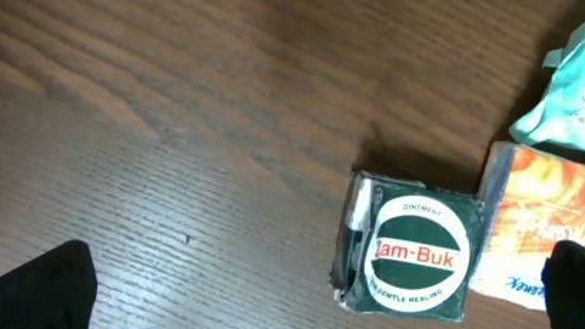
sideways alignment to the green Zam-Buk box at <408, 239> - right by 4.4 centimeters
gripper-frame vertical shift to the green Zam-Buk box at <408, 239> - down by 7.8 centimeters
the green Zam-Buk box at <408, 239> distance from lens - 21.4 centimeters
